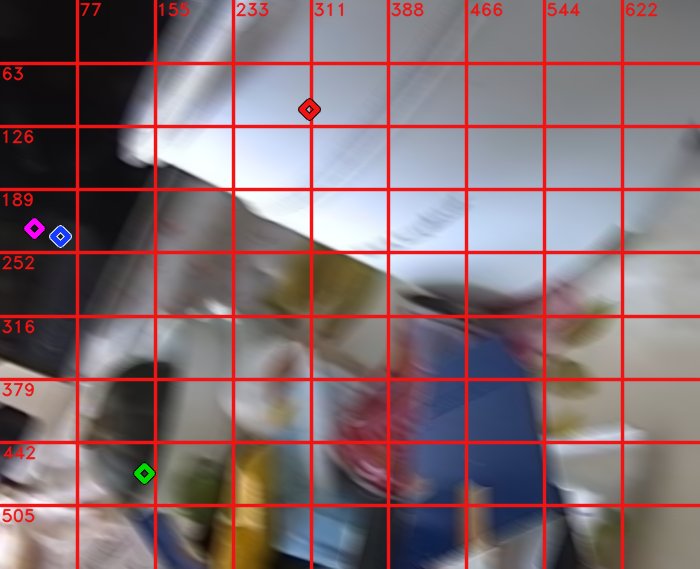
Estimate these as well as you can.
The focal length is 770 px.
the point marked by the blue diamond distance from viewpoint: 21 inches.
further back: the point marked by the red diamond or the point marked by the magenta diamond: The point marked by the magenta diamond.
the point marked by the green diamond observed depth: 19 inches.
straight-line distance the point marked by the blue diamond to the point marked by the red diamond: 14 inches.
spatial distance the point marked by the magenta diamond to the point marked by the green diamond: 7 inches.
